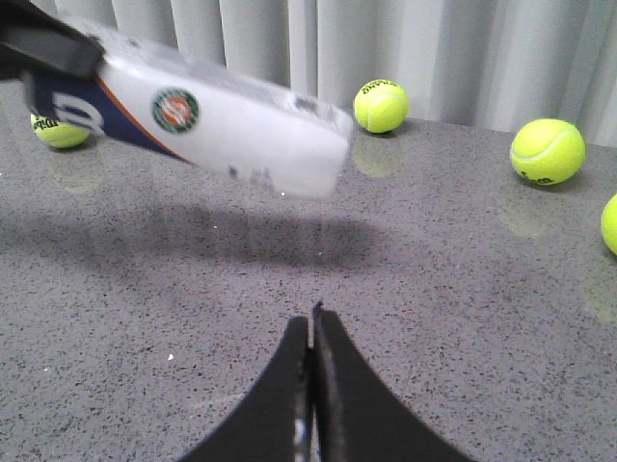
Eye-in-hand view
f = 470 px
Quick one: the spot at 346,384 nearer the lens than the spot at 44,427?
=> yes
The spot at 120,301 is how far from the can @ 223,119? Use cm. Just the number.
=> 17.0
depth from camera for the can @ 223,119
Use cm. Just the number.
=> 29.0
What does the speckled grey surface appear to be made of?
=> The surface appears to be made of granite or a similar stone-like material.
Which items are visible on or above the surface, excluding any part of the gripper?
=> Tennis balls and a white cylindrical object
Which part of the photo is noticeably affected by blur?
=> The white cylindrical object at upper left
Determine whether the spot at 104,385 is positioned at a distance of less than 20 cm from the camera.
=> no
